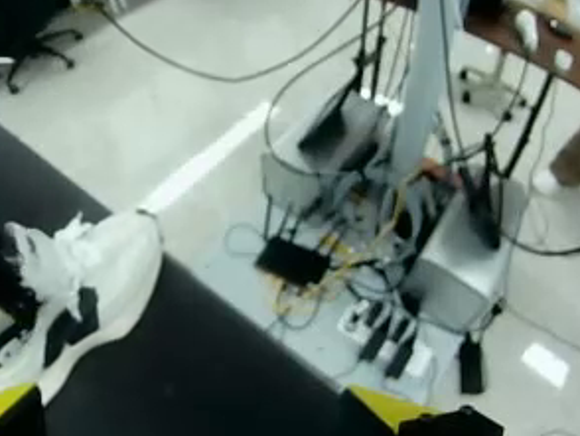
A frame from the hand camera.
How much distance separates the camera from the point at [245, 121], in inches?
About 72.6 inches from the camera.

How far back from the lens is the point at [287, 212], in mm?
That's 1302 millimetres.

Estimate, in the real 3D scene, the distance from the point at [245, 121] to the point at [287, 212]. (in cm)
They're about 70.8 centimetres apart.

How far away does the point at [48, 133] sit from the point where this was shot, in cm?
Close to 181.6 centimetres.

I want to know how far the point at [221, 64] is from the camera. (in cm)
Roughly 215.1 centimetres from the viewpoint.

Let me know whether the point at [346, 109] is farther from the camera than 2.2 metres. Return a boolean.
False

